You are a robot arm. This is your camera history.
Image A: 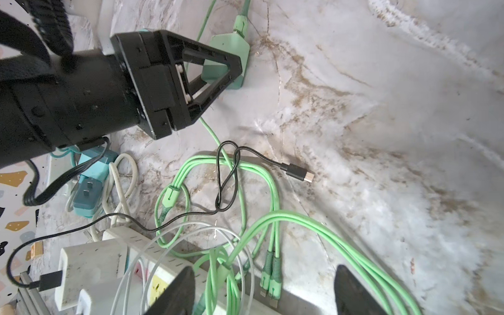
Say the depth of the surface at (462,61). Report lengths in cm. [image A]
about 12.5 centimetres
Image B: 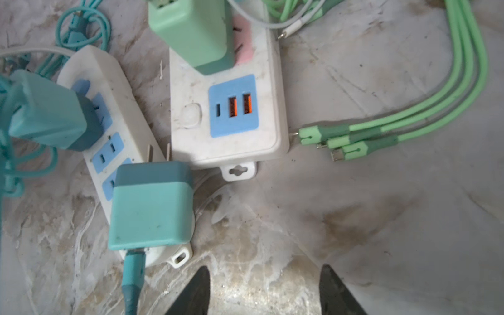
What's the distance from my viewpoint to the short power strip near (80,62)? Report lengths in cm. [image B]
about 20.0 centimetres
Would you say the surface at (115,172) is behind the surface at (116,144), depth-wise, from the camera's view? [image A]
no
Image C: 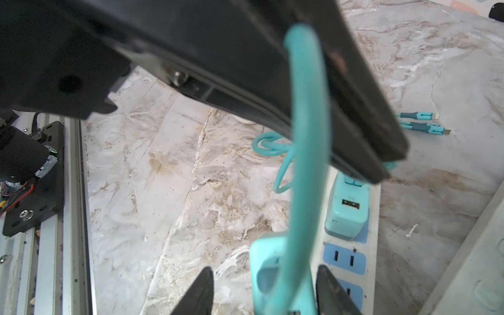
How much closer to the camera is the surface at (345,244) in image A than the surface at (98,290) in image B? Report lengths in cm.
5.0 centimetres
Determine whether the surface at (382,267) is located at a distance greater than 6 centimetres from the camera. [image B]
yes
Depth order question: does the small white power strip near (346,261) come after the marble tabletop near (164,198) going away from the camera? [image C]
no
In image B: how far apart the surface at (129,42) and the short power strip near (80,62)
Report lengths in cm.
about 4.8 centimetres
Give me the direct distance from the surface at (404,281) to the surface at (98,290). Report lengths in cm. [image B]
about 24.6 centimetres
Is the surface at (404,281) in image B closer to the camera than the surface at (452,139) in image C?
yes
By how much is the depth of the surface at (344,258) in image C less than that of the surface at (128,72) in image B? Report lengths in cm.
4.4 centimetres
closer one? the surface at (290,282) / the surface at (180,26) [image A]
the surface at (290,282)
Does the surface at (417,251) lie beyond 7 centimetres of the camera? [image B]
yes
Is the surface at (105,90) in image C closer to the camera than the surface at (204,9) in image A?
yes
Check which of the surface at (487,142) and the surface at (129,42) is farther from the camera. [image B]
the surface at (129,42)
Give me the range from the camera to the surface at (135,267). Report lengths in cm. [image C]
about 24.0 centimetres
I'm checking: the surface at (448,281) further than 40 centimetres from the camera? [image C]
no
